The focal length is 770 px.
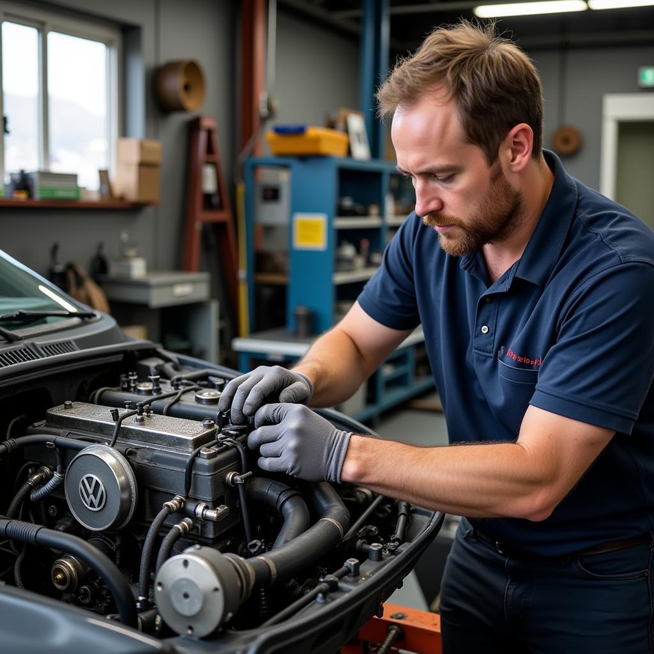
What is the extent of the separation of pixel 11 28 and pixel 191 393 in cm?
355

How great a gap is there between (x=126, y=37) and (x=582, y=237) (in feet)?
14.6

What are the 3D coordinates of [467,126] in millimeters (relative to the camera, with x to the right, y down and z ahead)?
(241, -343, 1325)

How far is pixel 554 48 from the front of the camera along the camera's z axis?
28.9 ft

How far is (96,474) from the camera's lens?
4.29 feet

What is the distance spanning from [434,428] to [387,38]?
3.16 metres

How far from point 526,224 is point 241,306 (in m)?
4.48

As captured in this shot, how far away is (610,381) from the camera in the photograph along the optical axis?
1.26m

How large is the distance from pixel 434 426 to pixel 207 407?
400cm

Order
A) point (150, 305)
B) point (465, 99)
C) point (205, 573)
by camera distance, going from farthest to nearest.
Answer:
point (150, 305)
point (465, 99)
point (205, 573)

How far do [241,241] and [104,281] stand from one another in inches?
53.4

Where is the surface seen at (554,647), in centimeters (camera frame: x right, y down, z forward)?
(44, 62, 151)

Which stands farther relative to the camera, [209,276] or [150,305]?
[209,276]

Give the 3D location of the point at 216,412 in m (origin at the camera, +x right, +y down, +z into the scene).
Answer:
(-0.21, 0.16, 1.49)

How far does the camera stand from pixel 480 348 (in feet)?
5.04

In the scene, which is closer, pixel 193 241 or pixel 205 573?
pixel 205 573

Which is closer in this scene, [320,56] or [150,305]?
[150,305]

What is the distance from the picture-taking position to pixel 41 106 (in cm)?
456

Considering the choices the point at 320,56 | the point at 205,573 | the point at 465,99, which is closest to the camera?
the point at 205,573

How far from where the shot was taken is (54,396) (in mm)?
1616

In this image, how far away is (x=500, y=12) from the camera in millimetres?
7156

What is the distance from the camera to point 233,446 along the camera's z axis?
1369mm

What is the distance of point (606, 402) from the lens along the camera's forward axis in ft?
4.11
